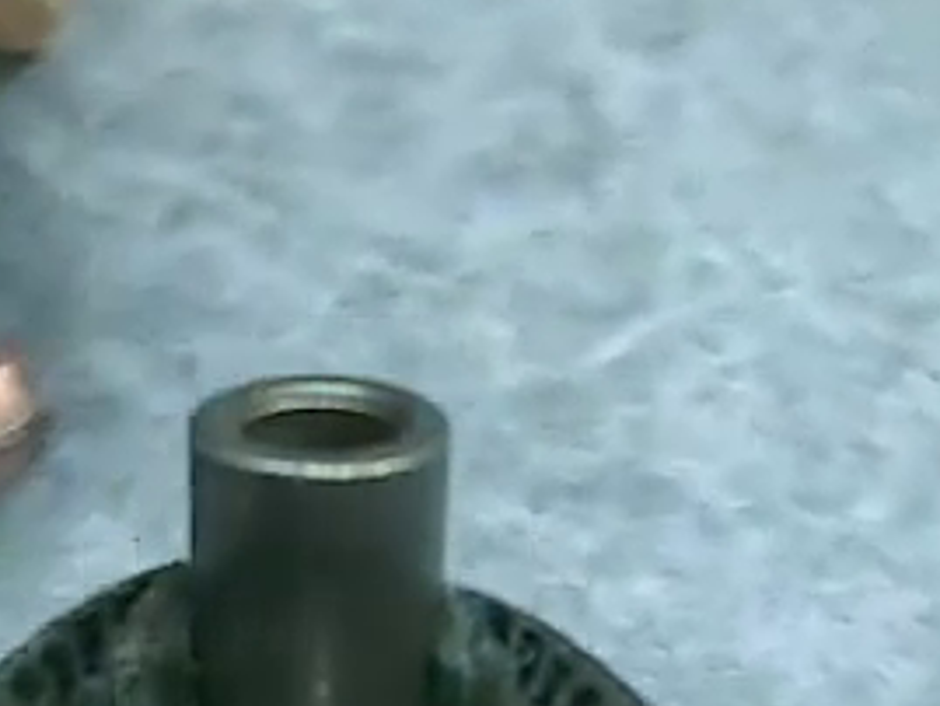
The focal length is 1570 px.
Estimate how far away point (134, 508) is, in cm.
17.8
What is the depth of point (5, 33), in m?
0.176
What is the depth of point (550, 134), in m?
0.184
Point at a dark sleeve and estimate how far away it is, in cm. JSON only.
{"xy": [312, 512], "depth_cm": 10.4}
